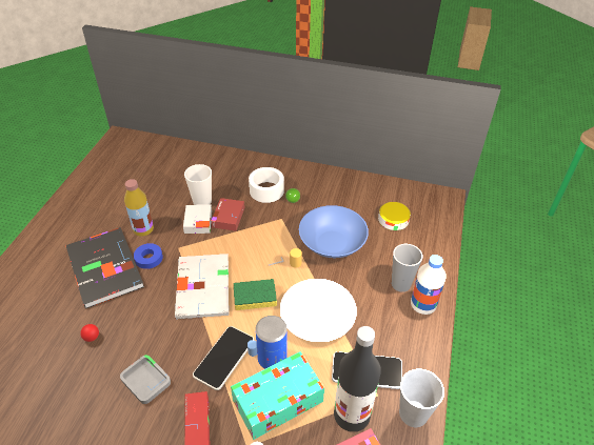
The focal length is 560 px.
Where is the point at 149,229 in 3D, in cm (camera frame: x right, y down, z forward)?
(-39.9, 2.0, 150.8)

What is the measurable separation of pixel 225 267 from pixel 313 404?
1.391 feet

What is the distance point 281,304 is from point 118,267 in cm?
42.8

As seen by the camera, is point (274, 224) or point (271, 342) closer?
point (271, 342)

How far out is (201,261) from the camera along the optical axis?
1.436 metres

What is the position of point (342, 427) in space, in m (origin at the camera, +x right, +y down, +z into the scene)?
(0.093, 0.416, 1.143)

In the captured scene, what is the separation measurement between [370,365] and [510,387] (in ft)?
4.157

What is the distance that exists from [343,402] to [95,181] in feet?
3.346

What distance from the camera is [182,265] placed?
1.426 m

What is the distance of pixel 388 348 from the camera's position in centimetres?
127.8

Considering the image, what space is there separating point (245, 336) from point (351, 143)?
2.196 ft

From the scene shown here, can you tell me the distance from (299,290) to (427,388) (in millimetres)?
384

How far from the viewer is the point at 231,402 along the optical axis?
118.4 centimetres

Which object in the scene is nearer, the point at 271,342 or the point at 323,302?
the point at 271,342

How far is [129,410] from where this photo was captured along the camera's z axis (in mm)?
1169

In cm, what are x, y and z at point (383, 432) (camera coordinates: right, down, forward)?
(17.6, 42.6, 114.2)

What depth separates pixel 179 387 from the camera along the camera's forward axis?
120.6cm

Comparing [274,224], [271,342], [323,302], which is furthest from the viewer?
[274,224]

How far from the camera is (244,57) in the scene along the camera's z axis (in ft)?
5.035

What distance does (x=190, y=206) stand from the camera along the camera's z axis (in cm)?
155.1

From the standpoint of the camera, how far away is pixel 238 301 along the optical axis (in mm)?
1331

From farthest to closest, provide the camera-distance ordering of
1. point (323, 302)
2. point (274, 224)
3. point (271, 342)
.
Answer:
1. point (274, 224)
2. point (323, 302)
3. point (271, 342)
